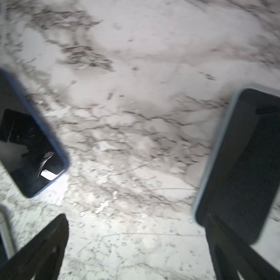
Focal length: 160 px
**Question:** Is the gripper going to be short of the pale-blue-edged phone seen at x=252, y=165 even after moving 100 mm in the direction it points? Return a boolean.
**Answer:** false

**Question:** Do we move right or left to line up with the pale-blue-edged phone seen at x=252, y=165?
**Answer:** right

